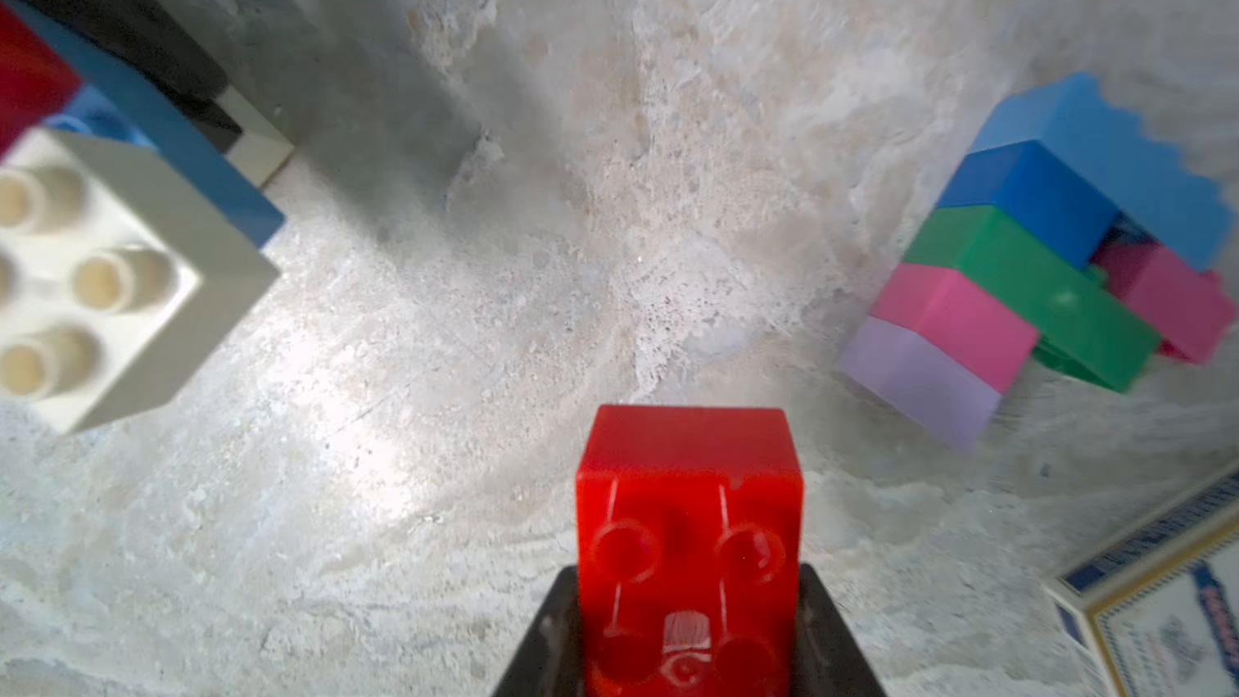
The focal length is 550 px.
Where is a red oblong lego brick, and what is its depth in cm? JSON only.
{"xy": [691, 481], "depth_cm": 6.9}
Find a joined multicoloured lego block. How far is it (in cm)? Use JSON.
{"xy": [997, 293], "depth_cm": 15.0}
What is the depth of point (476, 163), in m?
0.166
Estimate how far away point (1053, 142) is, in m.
0.150
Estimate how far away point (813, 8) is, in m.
0.174
